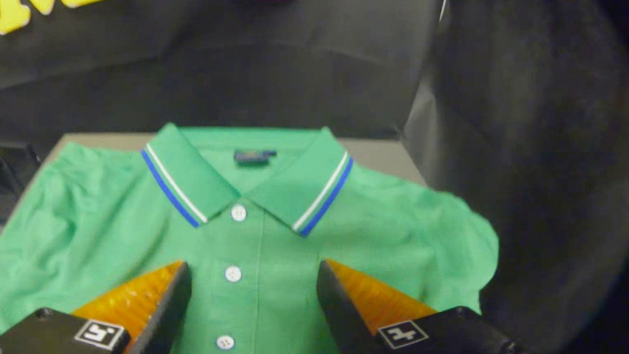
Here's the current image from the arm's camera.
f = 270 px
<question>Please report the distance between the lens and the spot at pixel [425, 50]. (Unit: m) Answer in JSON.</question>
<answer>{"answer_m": 0.454}</answer>
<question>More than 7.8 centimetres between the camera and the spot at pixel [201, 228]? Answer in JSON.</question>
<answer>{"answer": true}</answer>
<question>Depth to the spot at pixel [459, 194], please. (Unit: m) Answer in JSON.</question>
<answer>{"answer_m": 0.493}</answer>
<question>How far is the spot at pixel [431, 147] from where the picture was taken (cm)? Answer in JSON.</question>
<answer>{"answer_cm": 54.7}</answer>
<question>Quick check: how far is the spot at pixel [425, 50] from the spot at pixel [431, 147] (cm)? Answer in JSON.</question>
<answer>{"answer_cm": 23.5}</answer>
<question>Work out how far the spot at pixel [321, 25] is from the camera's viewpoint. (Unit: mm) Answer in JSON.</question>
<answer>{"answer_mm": 442}</answer>
